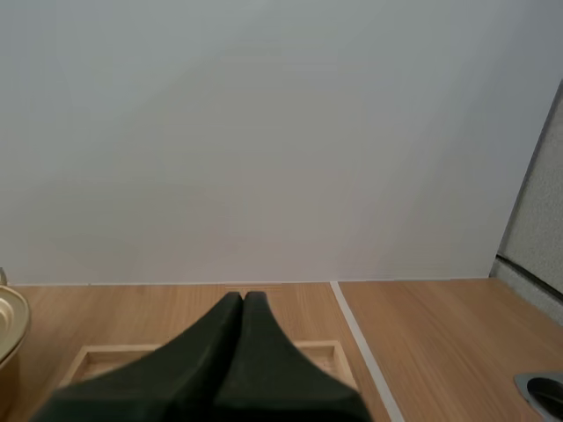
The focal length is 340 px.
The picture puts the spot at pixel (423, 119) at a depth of 41.8 cm.
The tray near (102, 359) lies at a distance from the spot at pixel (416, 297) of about 40.2 cm.
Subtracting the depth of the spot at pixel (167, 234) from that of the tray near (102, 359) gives -12.4 cm.
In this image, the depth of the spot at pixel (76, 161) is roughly 40.1 cm.
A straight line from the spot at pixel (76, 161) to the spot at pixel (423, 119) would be 42.1 cm long.
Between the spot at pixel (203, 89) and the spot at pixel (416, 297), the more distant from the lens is the spot at pixel (416, 297).
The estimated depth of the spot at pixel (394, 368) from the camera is 36.1 cm.
